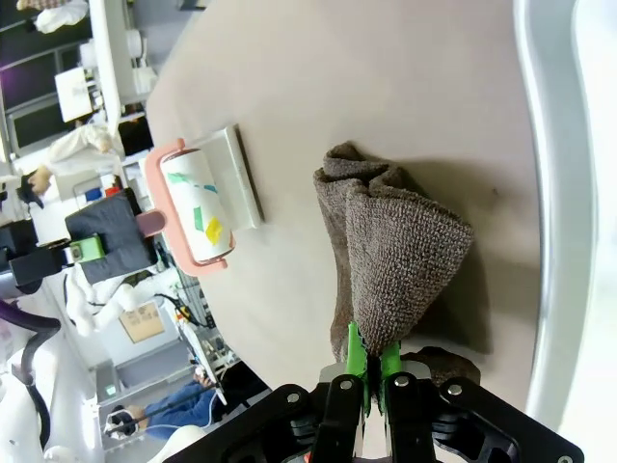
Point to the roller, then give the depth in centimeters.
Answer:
[198,206], 30.8 centimeters

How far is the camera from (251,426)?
82mm

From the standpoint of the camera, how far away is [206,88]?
362mm

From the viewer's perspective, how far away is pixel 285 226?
12.67 inches

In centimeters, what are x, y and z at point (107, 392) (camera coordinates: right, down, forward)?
(-292.1, 224.2, 436.2)

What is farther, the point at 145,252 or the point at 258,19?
the point at 145,252

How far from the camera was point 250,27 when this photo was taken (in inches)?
9.80

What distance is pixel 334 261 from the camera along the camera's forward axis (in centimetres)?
27.5

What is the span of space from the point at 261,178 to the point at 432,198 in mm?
193

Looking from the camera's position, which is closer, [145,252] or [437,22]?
[437,22]

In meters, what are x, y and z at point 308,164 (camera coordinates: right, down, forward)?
(0.004, -0.057, 0.256)

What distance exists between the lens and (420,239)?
0.12 m

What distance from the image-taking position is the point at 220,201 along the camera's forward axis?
328mm

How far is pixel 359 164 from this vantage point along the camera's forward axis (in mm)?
189

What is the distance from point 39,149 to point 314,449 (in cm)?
588.5

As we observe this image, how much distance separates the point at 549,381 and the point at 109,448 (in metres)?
4.79

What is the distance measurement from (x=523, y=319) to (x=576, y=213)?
0.07m

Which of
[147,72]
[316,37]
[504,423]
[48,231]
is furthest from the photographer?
[48,231]
